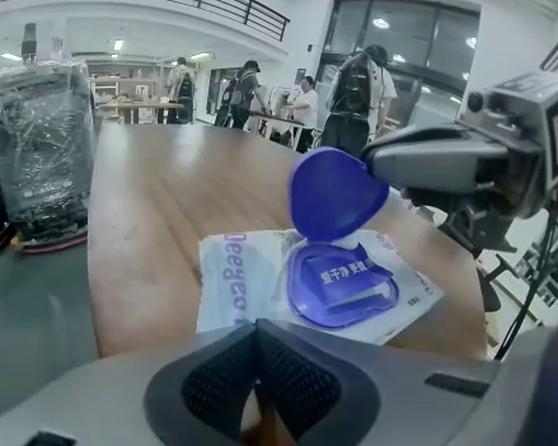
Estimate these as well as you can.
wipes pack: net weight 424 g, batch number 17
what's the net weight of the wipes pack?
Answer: The wipes pack has a net weight of 424 g.
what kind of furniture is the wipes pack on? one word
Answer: table
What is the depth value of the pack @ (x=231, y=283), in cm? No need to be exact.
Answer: ~12 centimeters
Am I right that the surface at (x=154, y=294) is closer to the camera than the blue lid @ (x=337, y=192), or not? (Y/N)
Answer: Y
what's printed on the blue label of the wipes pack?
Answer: white Chinese characters
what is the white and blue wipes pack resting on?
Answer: The wipes pack is lying on the brown table.
